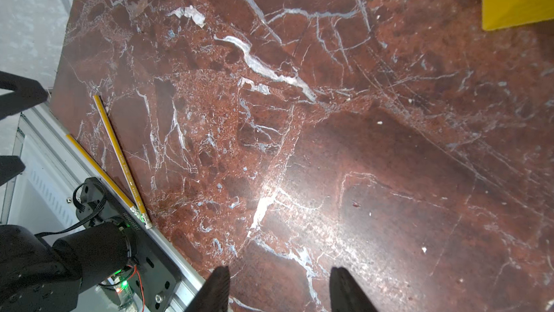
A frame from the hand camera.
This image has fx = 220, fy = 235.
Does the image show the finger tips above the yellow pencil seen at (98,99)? No.
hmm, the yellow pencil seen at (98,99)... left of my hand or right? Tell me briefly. Hmm, left.
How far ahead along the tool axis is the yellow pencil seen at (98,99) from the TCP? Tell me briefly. Approximately 23.9 centimeters.
